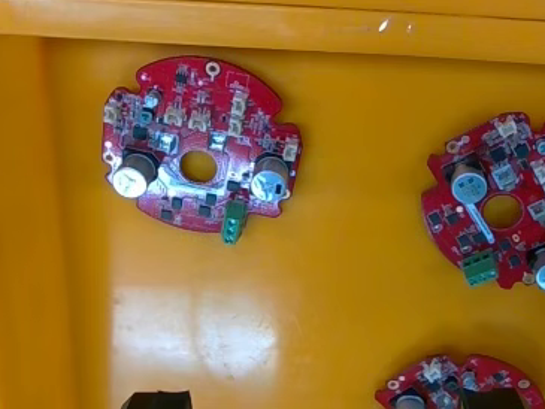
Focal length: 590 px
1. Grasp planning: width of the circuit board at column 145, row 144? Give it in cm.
Approximately 9.1 cm.
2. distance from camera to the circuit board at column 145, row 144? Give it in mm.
Approximately 272 mm.
